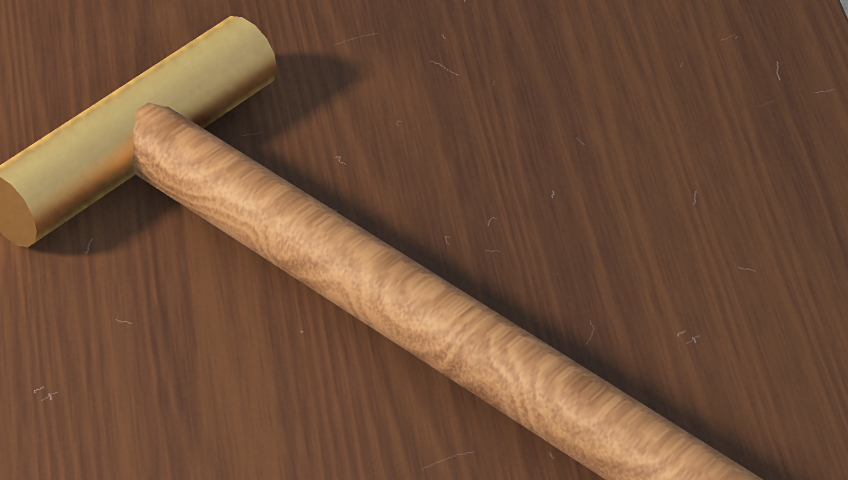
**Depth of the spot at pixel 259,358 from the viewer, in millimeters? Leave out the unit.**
790

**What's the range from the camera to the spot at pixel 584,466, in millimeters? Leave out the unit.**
762

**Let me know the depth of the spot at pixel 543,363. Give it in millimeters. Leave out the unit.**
757

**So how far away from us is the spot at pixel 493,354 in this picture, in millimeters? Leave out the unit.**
762

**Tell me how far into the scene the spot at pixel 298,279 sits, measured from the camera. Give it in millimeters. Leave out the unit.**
803

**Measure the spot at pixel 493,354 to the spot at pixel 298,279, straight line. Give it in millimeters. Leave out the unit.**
76

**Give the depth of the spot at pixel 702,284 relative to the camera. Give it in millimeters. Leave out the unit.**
821

